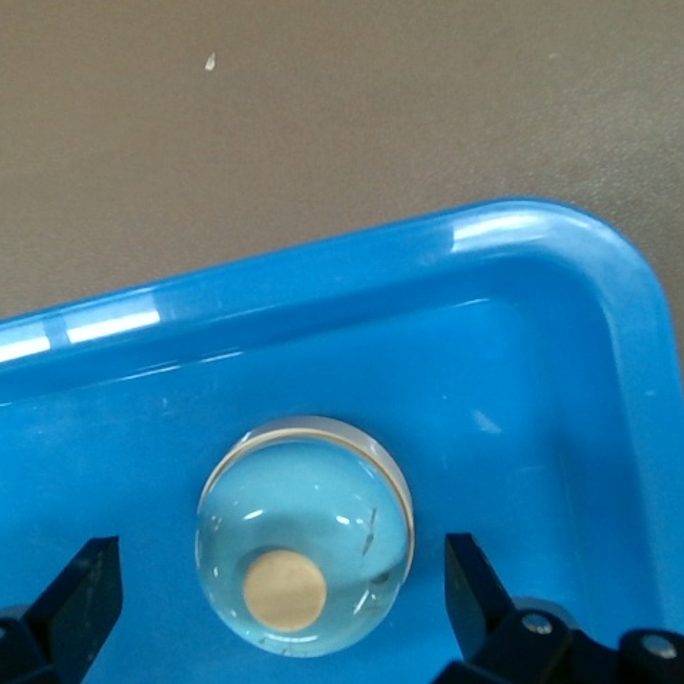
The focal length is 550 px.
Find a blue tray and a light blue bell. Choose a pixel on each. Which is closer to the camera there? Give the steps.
Blue tray: pixel (543, 371), depth ≈ 15.8 cm
Light blue bell: pixel (304, 536), depth ≈ 13.5 cm
Depths: 13.5 < 15.8
Closer: light blue bell
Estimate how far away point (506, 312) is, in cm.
15.8
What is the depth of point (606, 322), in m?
0.13
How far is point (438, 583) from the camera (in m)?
0.17
